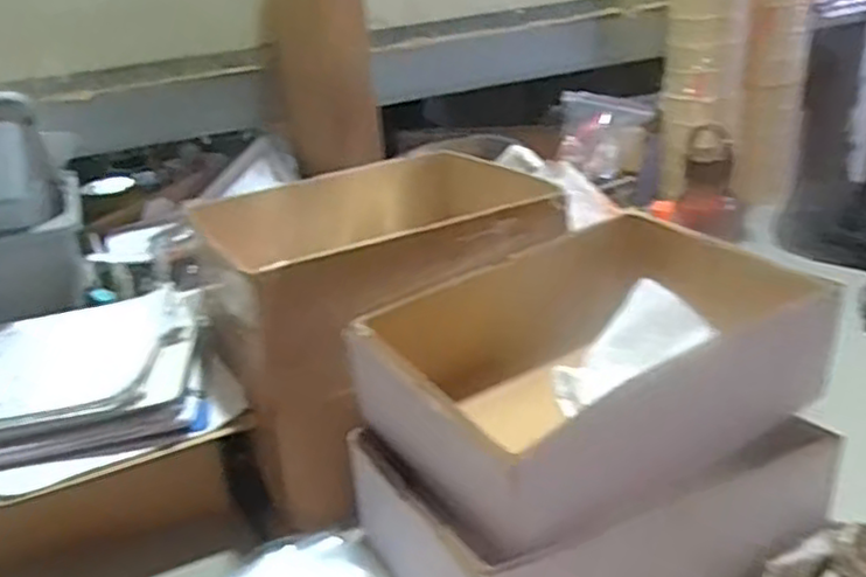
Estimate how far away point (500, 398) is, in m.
0.56
